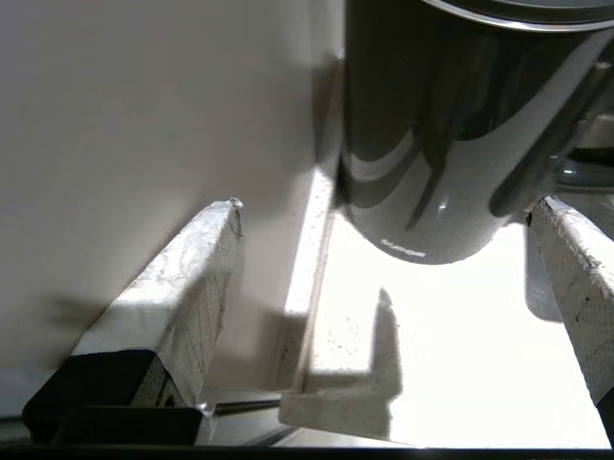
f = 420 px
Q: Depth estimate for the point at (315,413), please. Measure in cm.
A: around 29 centimeters
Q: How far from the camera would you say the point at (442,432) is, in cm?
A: around 27 centimeters
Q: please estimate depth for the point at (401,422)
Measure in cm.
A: around 27 centimeters
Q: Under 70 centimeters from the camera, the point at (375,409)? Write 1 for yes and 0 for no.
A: 1
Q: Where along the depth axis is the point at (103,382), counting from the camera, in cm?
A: around 7 centimeters
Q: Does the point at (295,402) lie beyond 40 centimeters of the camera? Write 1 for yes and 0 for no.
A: 0
